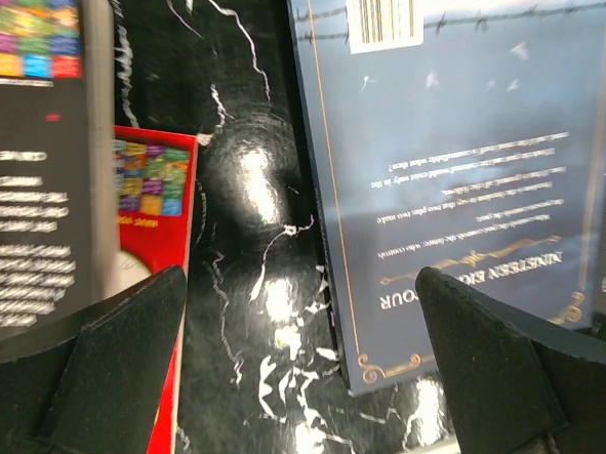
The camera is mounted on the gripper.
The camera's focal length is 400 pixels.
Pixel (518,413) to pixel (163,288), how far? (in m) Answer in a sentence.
My estimate is 0.100 m.
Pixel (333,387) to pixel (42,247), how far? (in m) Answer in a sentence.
My estimate is 0.155 m.
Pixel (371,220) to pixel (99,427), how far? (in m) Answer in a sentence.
My estimate is 0.129 m.
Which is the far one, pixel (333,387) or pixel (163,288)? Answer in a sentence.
That's pixel (333,387).
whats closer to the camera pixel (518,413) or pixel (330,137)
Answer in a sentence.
That would be pixel (518,413).
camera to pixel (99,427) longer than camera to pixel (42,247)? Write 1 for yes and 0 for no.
0
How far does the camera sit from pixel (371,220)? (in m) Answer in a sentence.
Pixel (371,220) sits about 0.180 m away.
